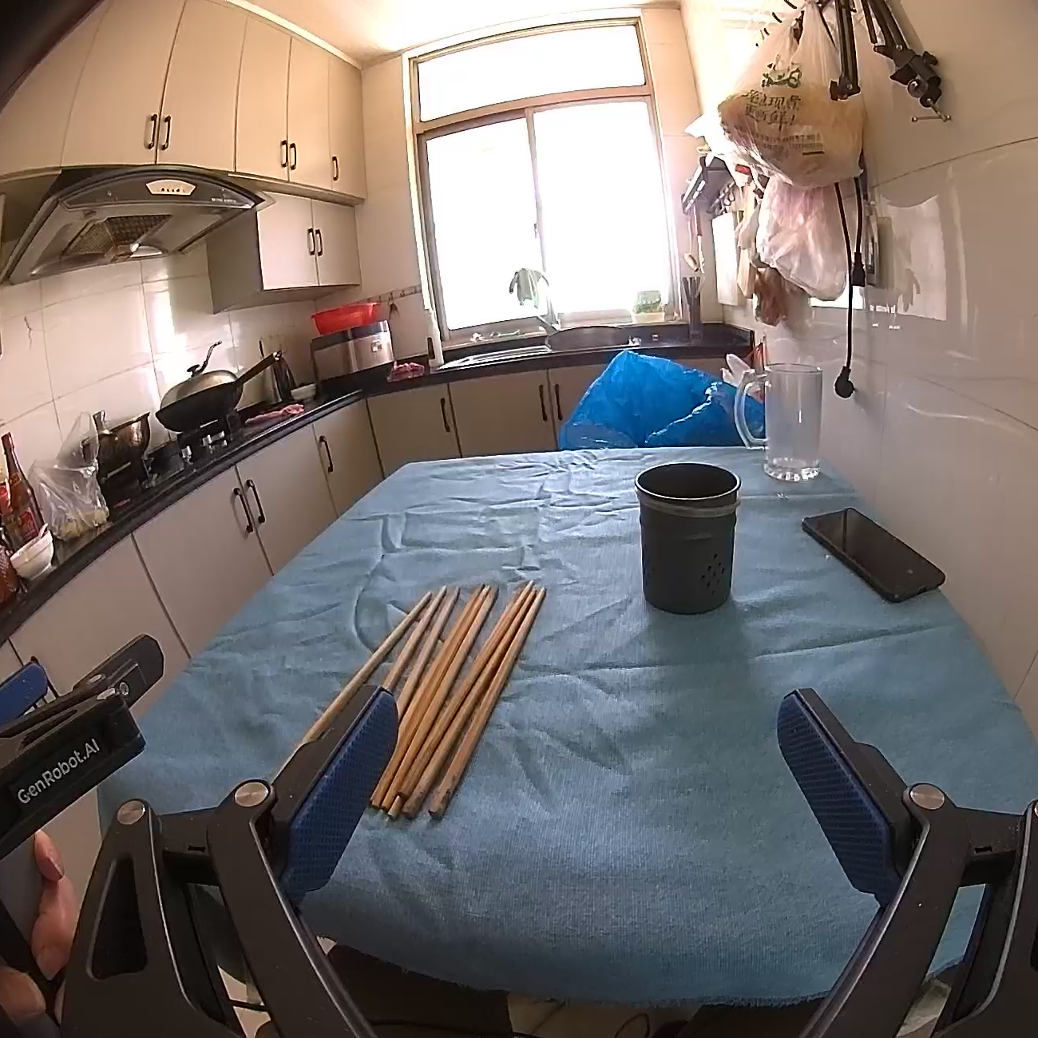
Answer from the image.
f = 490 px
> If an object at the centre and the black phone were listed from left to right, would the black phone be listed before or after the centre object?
after
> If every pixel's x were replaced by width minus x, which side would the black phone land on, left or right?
left
